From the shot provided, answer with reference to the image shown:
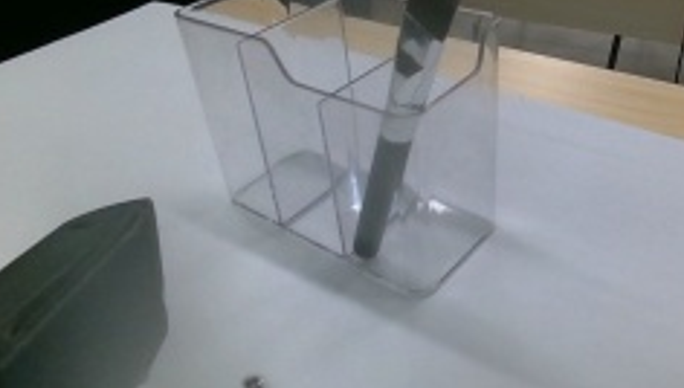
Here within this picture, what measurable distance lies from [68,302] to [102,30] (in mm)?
547

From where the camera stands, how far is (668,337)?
0.221 meters

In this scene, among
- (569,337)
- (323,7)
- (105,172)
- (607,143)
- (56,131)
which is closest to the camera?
(569,337)

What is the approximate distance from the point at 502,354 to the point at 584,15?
4.533 feet

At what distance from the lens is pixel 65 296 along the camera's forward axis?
0.065 metres

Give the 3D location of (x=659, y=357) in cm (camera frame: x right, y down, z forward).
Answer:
(11.3, 5.8, 21.5)

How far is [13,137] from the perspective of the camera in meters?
0.417

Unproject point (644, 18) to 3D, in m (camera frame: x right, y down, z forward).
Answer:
(0.676, -0.391, 1.338)

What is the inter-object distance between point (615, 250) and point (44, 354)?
0.246 metres

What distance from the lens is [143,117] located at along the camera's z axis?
0.416m

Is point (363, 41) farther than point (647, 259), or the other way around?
point (363, 41)

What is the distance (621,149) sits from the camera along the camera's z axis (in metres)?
0.318

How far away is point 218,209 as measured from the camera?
32.4 cm

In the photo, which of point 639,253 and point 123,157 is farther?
point 123,157

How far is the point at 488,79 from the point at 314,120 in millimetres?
67

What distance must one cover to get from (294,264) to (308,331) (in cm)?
4.0

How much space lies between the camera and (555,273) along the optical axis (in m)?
0.255

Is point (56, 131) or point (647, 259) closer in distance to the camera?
point (647, 259)

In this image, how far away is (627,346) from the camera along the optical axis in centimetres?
22.1

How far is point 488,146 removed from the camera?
0.824 feet

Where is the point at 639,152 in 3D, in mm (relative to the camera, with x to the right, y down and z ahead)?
(155, -22, 314)

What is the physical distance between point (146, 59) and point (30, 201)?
0.586ft

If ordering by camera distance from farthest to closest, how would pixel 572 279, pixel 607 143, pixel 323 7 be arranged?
pixel 607 143, pixel 323 7, pixel 572 279
